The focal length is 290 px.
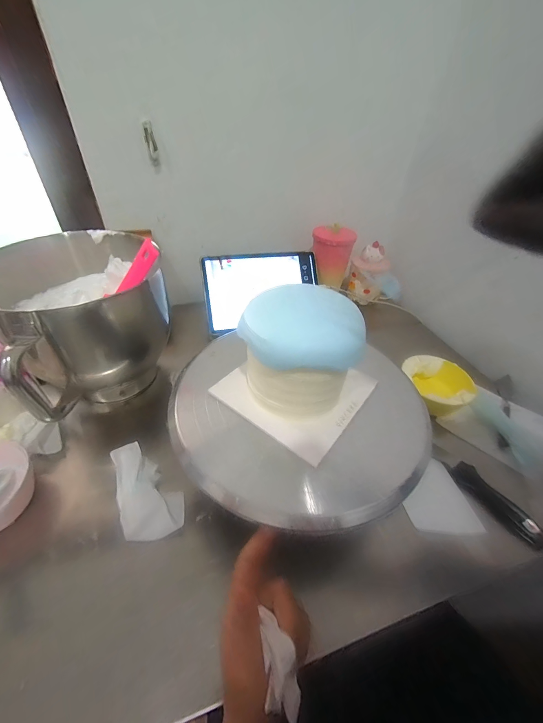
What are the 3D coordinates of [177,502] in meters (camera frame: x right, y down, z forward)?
(-0.118, 0.176, 0.366)

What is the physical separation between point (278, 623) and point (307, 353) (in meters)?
0.220

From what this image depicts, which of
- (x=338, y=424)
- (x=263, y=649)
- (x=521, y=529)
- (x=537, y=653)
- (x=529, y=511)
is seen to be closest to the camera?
(x=263, y=649)

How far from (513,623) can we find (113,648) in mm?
722

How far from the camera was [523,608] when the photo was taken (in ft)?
1.849

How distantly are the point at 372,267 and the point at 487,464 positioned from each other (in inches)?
18.37

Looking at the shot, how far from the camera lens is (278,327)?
0.263 metres

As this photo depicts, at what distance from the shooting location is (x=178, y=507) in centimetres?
36.3

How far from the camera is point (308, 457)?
0.283 meters

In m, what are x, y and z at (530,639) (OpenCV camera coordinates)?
(0.487, 0.522, 0.548)

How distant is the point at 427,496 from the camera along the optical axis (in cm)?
40.8

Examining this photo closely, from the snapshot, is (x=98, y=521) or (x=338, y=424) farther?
(x=98, y=521)

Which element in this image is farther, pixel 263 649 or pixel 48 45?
pixel 48 45

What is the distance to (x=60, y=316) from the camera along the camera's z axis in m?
0.373

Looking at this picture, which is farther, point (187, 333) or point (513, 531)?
point (187, 333)

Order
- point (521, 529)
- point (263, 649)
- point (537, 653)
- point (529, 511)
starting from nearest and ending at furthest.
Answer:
1. point (263, 649)
2. point (521, 529)
3. point (529, 511)
4. point (537, 653)

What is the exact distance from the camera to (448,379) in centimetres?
53.3

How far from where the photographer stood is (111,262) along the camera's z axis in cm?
50.5

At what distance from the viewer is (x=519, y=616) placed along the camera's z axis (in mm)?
563

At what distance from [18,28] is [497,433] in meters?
0.931

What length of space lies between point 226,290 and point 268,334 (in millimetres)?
401

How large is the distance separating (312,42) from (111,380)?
89.5cm

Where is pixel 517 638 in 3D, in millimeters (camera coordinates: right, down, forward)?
(471, 531, 558)
